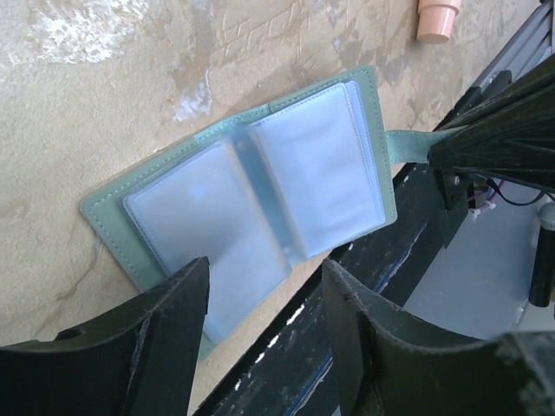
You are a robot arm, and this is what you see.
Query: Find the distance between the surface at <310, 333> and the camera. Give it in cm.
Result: I'd estimate 24.6 cm.
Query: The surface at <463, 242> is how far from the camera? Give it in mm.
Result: Roughly 410 mm from the viewpoint.
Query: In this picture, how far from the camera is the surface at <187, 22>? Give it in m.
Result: Somewhere near 0.151 m.
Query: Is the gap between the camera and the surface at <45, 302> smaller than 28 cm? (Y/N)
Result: Y.
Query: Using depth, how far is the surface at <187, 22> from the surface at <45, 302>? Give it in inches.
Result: Somewhere around 5.2 in.
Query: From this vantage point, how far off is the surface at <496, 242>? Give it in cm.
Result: Looks like 50.3 cm.
